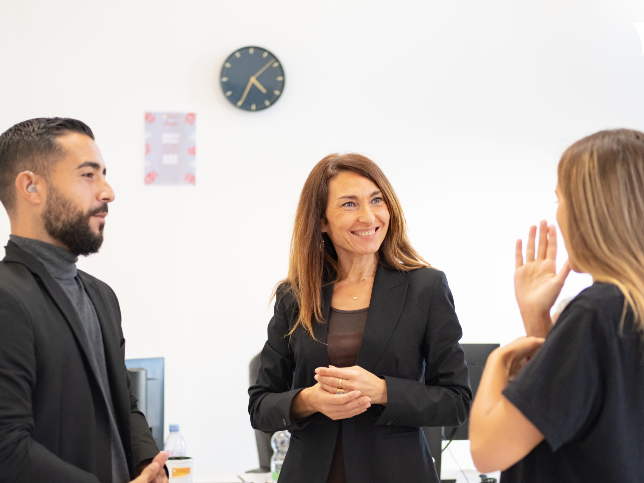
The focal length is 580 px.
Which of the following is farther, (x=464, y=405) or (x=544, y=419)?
(x=464, y=405)

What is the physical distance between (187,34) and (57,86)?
0.93 m

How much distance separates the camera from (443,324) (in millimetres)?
1719

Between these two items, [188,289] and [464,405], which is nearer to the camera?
[464,405]

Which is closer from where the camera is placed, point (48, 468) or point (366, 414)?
point (48, 468)

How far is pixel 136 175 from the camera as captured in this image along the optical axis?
3.92m

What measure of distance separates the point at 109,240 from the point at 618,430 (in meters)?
3.47

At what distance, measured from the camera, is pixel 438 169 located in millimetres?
4194

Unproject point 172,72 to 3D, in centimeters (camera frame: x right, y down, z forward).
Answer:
(-102, -115, 396)

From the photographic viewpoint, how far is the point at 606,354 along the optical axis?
39.7 inches

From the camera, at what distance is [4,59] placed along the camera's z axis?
3844 mm

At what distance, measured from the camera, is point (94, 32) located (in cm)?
390

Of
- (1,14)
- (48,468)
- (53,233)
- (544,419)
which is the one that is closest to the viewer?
(544,419)

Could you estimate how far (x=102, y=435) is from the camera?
1.42 meters

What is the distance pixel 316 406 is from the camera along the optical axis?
1624 millimetres

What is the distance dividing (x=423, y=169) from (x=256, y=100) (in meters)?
1.28

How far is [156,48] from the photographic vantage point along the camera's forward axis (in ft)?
12.9

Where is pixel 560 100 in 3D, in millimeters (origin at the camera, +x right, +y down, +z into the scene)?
(1774, -1052, 4289)

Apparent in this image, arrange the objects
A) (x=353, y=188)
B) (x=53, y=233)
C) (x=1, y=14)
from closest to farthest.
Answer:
(x=53, y=233), (x=353, y=188), (x=1, y=14)

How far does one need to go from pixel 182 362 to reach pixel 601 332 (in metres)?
3.29

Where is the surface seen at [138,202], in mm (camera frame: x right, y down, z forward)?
(-1234, -266, 3919)

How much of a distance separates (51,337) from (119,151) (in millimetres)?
2801

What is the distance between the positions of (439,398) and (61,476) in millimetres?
972
